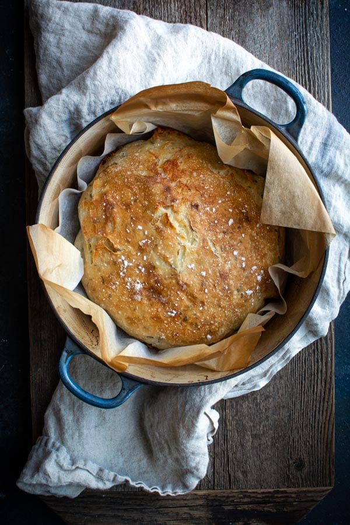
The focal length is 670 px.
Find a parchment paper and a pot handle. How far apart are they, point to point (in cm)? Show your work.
Parchment paper: pixel (235, 152), depth ~ 60.3 cm
Pot handle: pixel (83, 394), depth ~ 60.1 cm
Offset across the image ~ 25.7 cm
Depth offset = 60.3 - 60.1 = 0.2 cm
Straight-line distance = sqrt(offset across the image**2 + depth offset**2) = sqrt(25.7**2 + 0.2**2) = 25.7 cm
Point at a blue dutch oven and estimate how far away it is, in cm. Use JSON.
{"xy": [83, 323], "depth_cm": 63.3}
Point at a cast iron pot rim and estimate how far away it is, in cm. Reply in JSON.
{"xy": [206, 381], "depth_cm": 58.4}
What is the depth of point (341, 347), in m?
0.799
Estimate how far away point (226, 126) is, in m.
0.600
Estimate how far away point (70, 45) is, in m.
0.671
